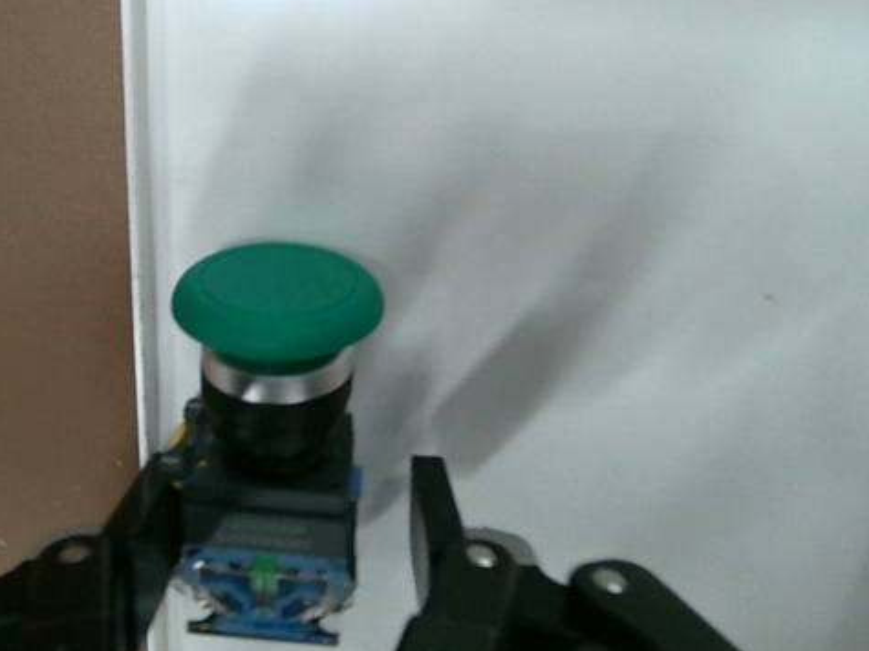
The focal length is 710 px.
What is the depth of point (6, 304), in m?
0.239
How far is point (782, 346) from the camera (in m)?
0.215
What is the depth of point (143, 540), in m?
0.134
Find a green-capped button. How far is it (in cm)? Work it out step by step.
Pixel: (277, 308)
Edges: (172, 299), (378, 316)
Span in pixels = √((378 - 172)² + (316 - 299)²) = 207 px
Physical span ≈ 4.8 cm
Depth = focal length × physical span / span in pixels = 710 × 4.8 / 207 = 16.5 cm
